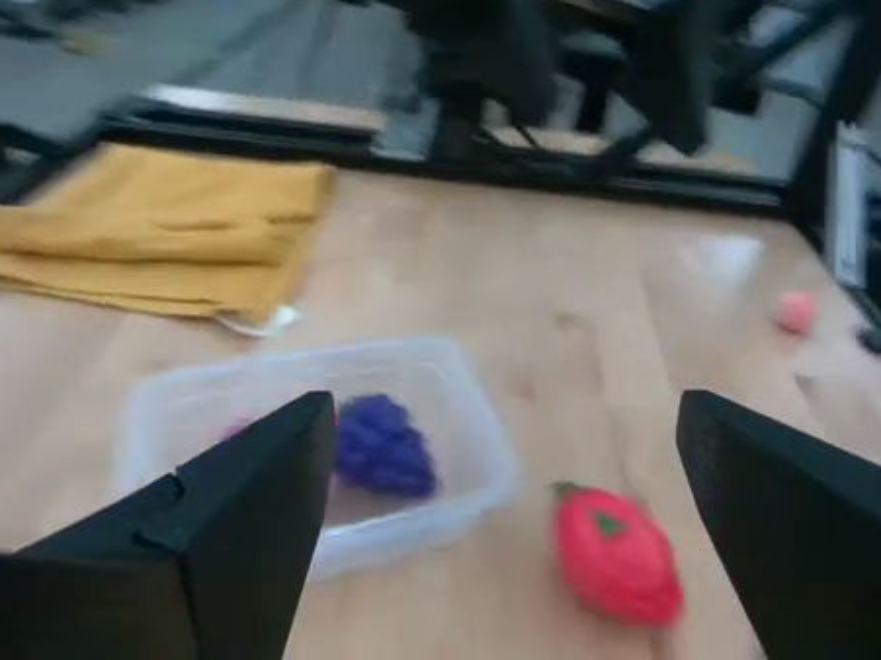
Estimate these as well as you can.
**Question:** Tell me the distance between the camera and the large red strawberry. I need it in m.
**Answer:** It's about 0.278 metres away.

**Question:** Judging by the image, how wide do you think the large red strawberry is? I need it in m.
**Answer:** Maybe 0.051 metres.

